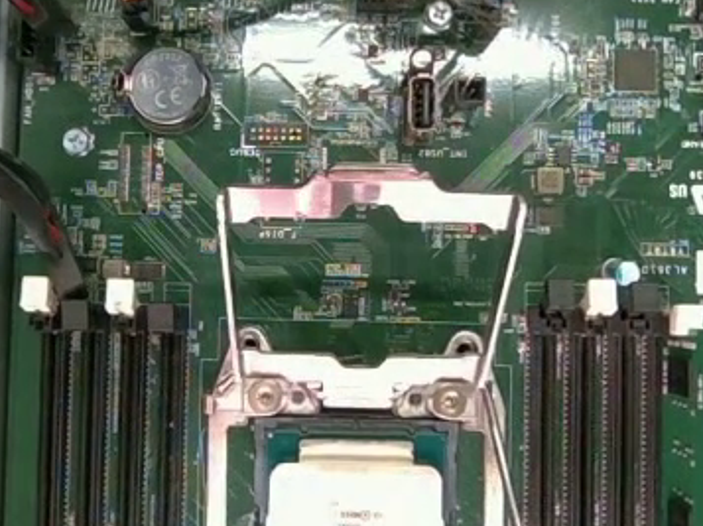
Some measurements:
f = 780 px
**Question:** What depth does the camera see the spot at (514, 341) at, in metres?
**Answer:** Approximately 0.202 meters.

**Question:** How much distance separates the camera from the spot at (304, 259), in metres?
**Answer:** Approximately 0.203 meters.

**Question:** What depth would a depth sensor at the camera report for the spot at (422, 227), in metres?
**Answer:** Approximately 0.204 meters.

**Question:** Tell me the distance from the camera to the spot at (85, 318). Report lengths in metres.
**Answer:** Approximately 0.181 meters.

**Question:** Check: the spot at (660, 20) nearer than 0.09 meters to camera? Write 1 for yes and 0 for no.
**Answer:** 0

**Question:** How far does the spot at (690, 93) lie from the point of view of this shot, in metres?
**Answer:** Approximately 0.208 meters.

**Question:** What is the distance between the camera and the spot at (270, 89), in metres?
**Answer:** Approximately 0.205 meters.

